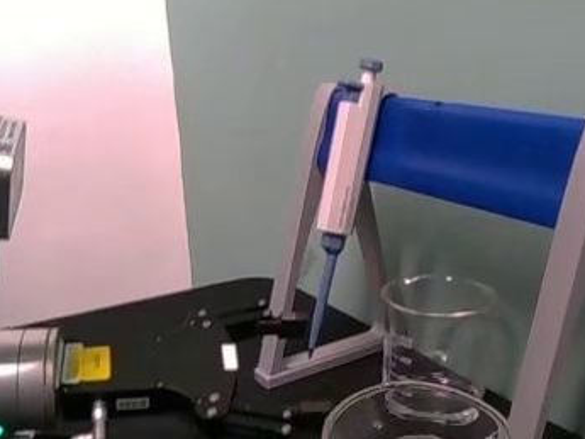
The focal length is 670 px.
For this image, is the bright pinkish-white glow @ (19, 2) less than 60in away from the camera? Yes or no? yes
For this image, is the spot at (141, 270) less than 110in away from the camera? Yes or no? yes
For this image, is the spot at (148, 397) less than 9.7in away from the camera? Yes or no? no
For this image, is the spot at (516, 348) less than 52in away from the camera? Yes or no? yes
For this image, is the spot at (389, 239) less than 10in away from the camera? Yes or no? no
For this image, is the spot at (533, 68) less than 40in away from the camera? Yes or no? yes
